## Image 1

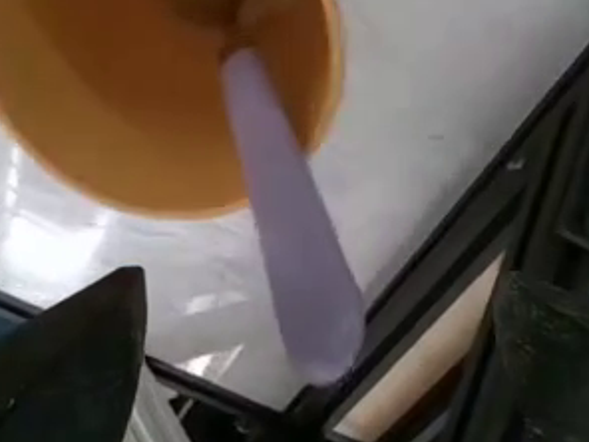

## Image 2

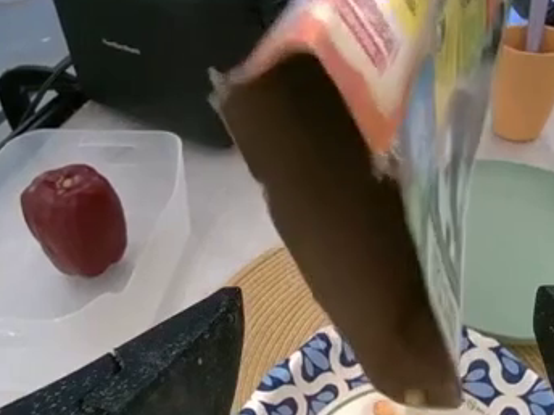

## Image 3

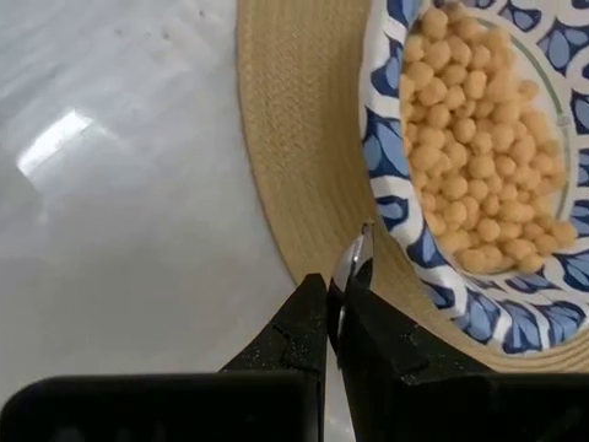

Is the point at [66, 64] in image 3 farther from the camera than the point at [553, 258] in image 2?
No.
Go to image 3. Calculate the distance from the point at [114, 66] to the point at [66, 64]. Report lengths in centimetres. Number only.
1.5
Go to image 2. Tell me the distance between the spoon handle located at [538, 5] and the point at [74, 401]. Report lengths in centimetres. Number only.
56.5
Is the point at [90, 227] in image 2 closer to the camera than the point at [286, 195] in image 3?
No.
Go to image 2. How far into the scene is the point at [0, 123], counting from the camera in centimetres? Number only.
245.8
